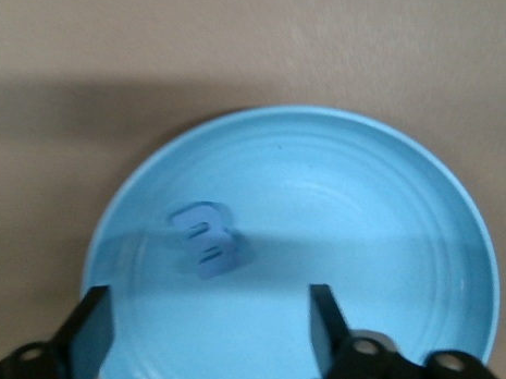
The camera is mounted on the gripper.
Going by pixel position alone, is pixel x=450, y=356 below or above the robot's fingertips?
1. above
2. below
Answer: 2. below
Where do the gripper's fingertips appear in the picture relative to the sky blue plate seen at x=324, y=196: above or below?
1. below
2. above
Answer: 1. below
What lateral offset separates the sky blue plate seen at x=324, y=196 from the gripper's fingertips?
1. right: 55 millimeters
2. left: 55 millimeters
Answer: 1. right: 55 millimeters
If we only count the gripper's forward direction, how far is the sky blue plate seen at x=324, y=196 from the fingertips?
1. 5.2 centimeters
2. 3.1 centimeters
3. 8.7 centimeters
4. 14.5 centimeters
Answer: 1. 5.2 centimeters
